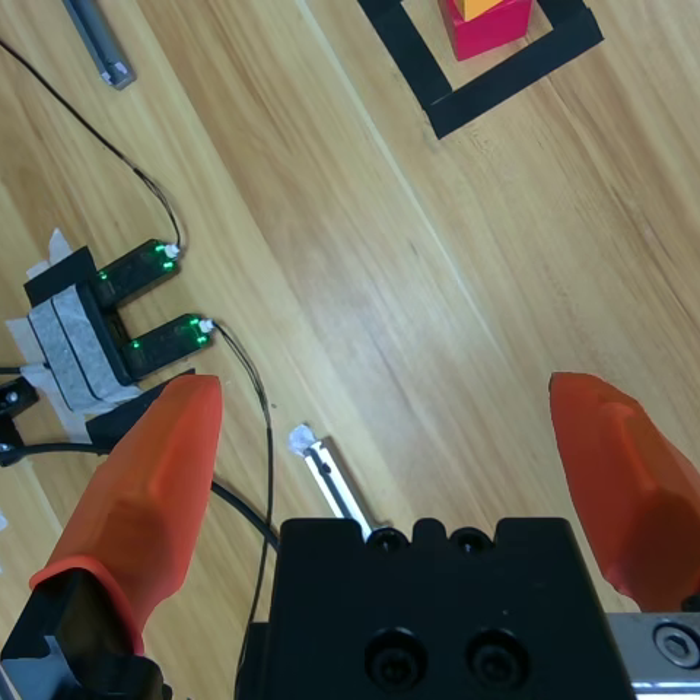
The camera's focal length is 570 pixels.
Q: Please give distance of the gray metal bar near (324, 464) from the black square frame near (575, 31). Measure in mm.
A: 282 millimetres
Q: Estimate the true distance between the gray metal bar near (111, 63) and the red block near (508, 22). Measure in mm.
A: 238 millimetres
